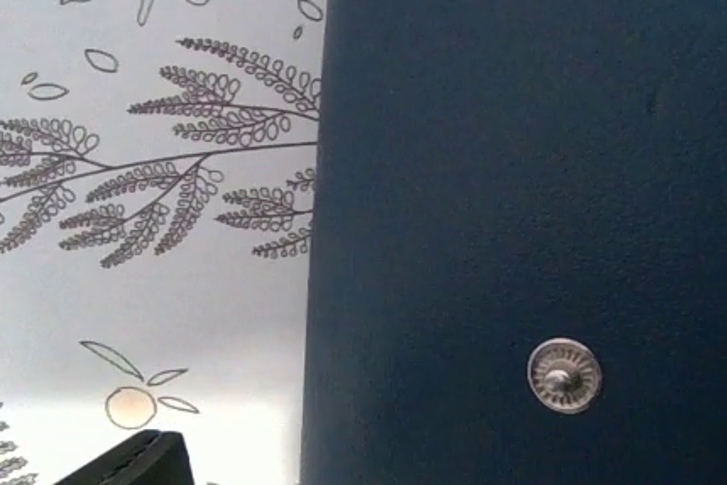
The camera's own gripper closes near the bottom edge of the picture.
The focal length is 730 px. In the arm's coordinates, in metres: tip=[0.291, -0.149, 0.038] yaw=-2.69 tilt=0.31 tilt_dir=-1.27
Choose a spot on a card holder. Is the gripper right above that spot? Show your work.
Card holder: pixel (621, 132)
Spot straight below the gripper: (466, 472)
Error right in the picture ≈ 0.018 m
Error up in the picture ≈ 0.044 m
Picture right, in the arm's axes = (cos(yaw), sin(yaw)) = (cos(-2.69), sin(-2.69)) = (-0.900, -0.436)
Picture up, in the arm's axes = (-sin(yaw), cos(yaw)) = (0.436, -0.900)
Move = error right * picture right + error up * picture up = 0.018 * (-0.900, -0.436) + 0.044 * (0.436, -0.900) = (0.003, -0.047) m
New position = tip + move = (0.291, -0.149) + (0.003, -0.047) = (0.294, -0.196) m
Distance to move = sqrt(0.003^2 + (-0.047)^2) = 0.047 m
Lined up (within 0.02 m)? 0.047 >= 0.02, so no
